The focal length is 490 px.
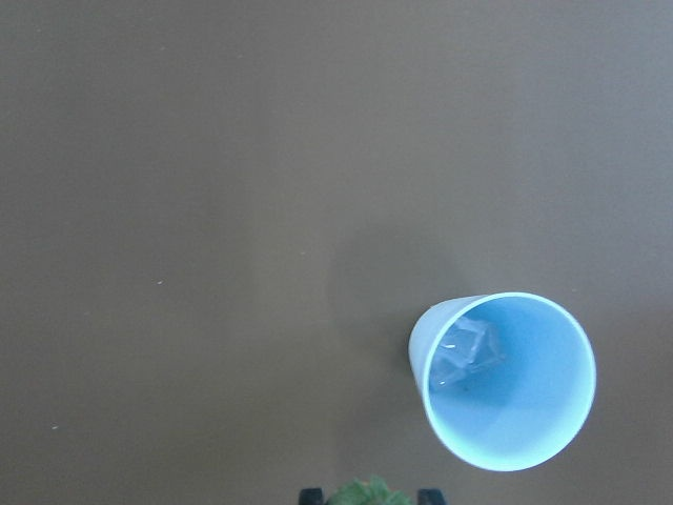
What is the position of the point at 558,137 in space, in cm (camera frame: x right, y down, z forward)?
(13.5, -7.2, 29.7)

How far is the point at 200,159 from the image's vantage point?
28.3 cm

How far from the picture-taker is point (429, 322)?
251mm

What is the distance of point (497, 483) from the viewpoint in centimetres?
29.3

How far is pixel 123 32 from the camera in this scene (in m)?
0.281

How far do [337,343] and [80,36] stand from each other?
23.1 centimetres

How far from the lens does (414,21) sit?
0.957 ft

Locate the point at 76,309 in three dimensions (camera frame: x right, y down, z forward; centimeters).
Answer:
(-14.9, 3.1, 27.8)

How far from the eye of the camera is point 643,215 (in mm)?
300

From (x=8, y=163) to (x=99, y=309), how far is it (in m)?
0.097

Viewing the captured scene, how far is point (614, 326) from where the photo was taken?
0.299m

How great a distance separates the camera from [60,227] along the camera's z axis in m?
0.278

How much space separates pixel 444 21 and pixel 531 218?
0.129 m

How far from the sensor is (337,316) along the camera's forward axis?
0.944 ft

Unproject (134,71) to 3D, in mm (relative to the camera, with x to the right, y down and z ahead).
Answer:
(-117, -106, 281)

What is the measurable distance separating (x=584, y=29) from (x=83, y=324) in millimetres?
345

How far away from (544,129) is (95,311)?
28.5cm

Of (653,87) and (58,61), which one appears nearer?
(58,61)

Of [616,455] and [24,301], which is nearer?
[24,301]

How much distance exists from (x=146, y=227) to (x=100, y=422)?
0.375ft
